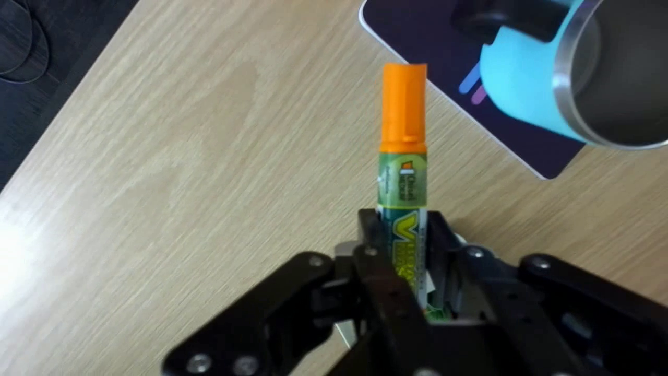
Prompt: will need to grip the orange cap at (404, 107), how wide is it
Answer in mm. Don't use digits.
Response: seventeen millimetres

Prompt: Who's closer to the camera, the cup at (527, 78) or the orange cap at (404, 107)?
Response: the orange cap

